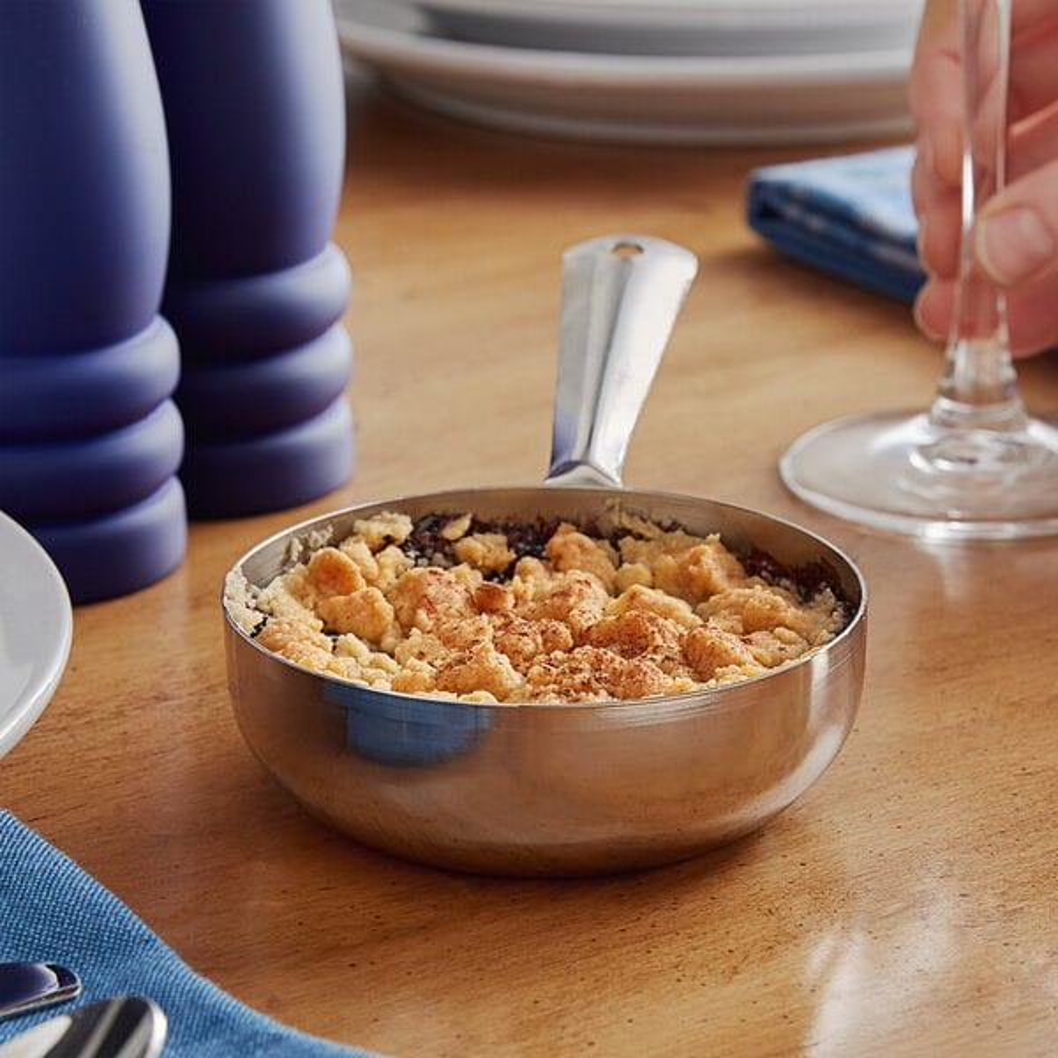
Do you know how wide the pan handle at pixel (x=610, y=348) is? [centimetres] Round it. Reply in plain English.
Approximately 2 cm.
Do you know how wide the stainless steel mini fry pan at pixel (x=563, y=748) is? [centimetres] Round it. Reply in plain English.
Approximately 12 cm.
Find the depth of the stainless steel mini fry pan at pixel (x=563, y=748). [centimetres] Round it. Reply in plain English.
The stainless steel mini fry pan at pixel (x=563, y=748) sits about 52 cm away.
Before I go further, how long is the crumble dessert at pixel (x=533, y=610)? [centimetres] Round it. Reply in plain English.
12 cm end to end.
What's the real length of the pan rim at pixel (x=565, y=706), longest dimension? [centimetres] Round it. Reply in plain English.
I make the pan rim at pixel (x=565, y=706) about 11 cm.
What distance separates the crumble dessert at pixel (x=533, y=610) from the stainless steel mini fry pan at pixel (x=563, y=748)? [centimetres] Round it. Reply in plain English.
Somewhere around 7 cm.
